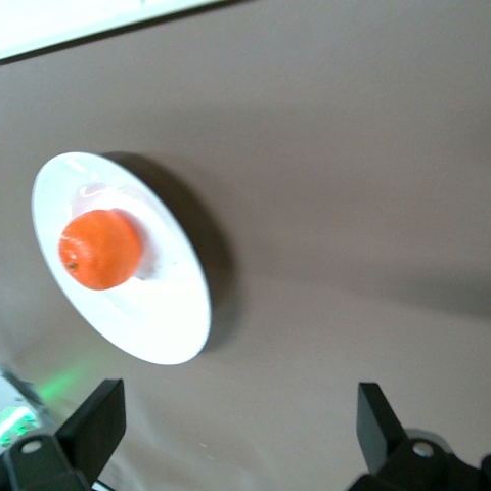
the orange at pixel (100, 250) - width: 6.5 cm
